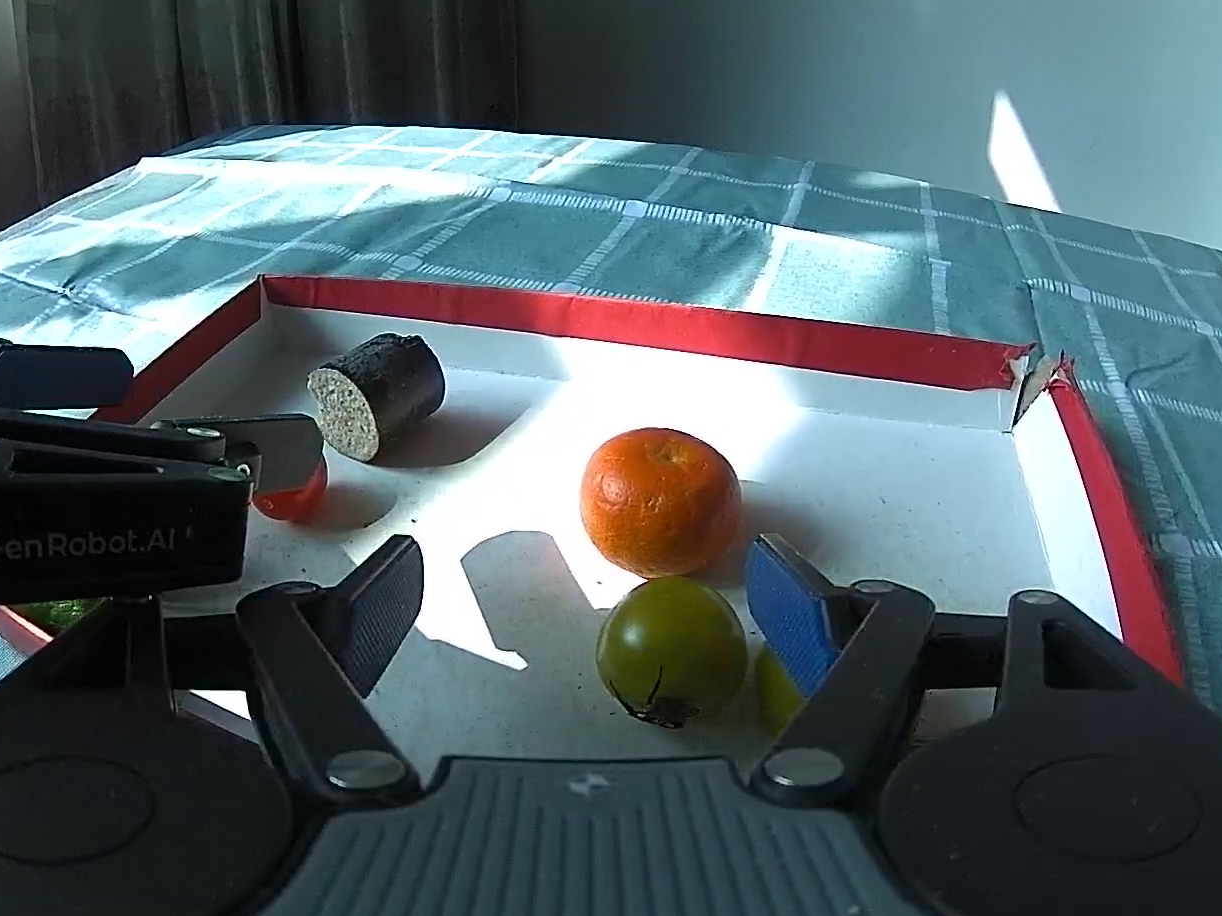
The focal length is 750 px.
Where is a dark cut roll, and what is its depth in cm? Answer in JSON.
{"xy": [380, 393], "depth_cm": 23.1}
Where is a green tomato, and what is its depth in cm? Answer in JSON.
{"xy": [672, 650], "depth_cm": 15.1}
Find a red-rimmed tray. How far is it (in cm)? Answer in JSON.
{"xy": [1125, 525], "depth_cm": 16.5}
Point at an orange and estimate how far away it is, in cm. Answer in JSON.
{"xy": [660, 500], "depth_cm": 18.8}
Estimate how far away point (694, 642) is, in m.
0.15
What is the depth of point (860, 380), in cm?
25.6
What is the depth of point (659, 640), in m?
0.15
